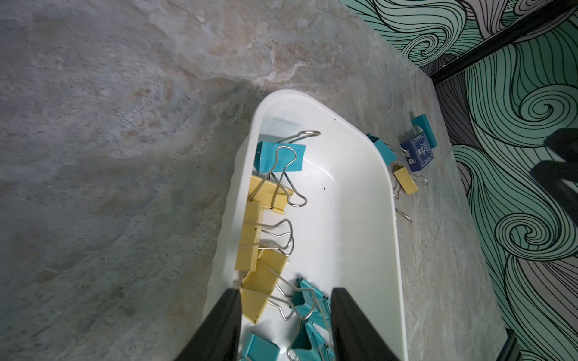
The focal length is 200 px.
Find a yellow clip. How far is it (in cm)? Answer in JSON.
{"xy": [259, 281], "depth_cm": 16.1}
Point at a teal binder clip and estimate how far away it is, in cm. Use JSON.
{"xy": [303, 301], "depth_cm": 17.9}
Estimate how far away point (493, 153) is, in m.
0.582
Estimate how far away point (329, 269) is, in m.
0.217
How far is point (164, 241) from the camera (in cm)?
14.2
